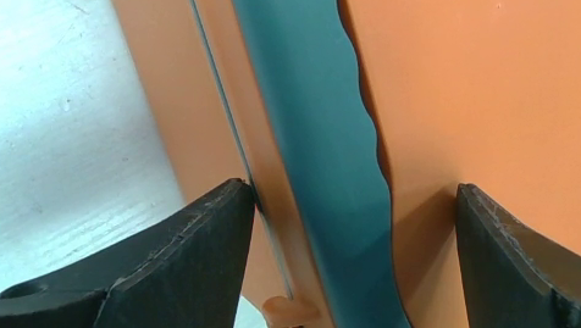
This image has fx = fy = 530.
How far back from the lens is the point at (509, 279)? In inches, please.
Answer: 3.3 in
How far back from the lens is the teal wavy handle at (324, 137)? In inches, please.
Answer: 4.9 in
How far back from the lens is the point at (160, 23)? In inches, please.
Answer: 7.1 in
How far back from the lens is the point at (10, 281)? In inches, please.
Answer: 9.6 in
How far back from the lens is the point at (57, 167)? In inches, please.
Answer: 9.7 in
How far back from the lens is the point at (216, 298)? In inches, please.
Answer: 4.8 in
